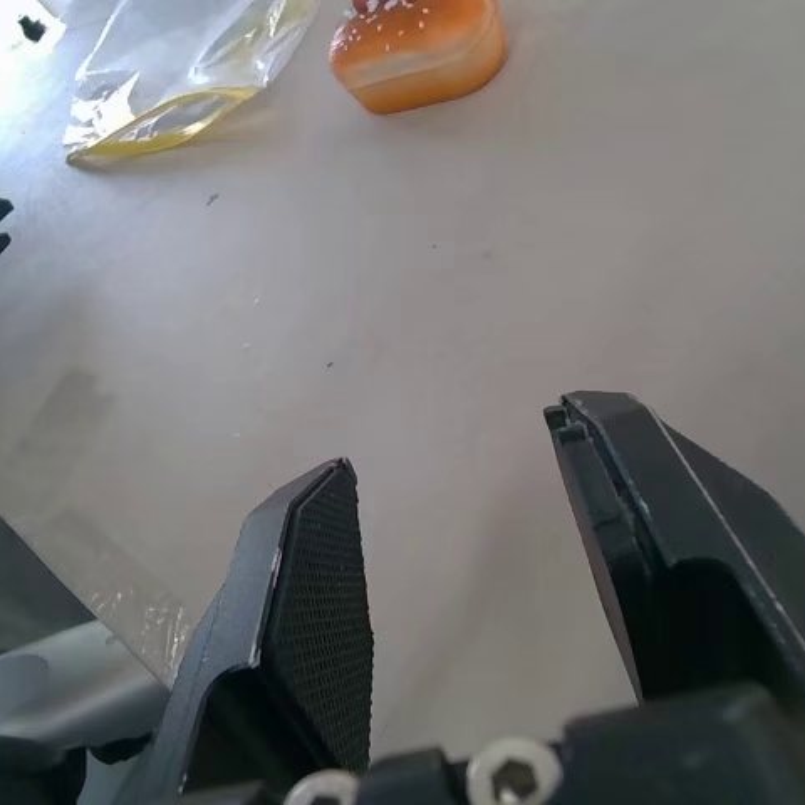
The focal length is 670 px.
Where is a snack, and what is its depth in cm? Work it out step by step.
Position in the image: (418, 52)
Edge pixels: (329, 57), (507, 57)
Span in pixels = 507 - 329 = 178 px
Real span ≈ 7.5 cm
Depth = focal length · real span / span in pixels = 670 · 7.5 / 178 = 28.2 cm
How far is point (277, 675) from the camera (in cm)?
6.4
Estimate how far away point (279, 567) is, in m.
0.07
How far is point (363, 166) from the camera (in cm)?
28.4
